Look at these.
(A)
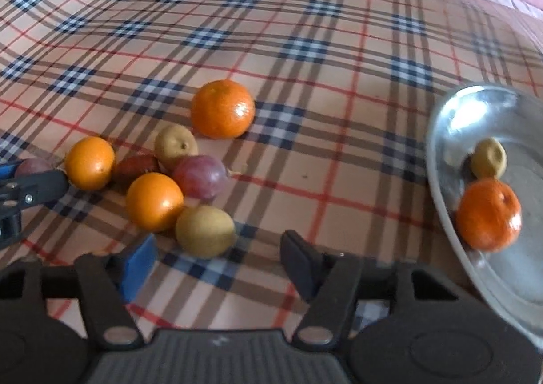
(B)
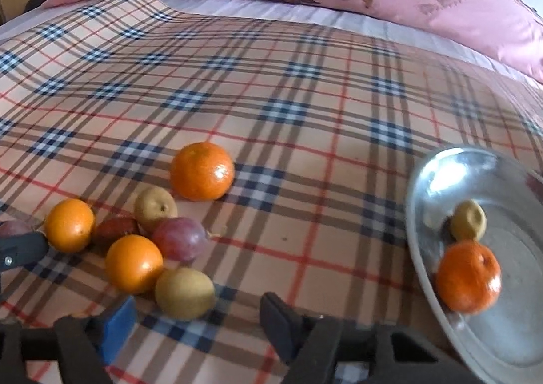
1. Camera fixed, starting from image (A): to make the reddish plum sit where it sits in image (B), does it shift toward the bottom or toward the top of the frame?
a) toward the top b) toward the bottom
b)
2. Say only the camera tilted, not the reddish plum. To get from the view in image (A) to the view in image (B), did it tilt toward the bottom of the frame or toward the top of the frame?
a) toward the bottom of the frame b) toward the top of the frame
b)
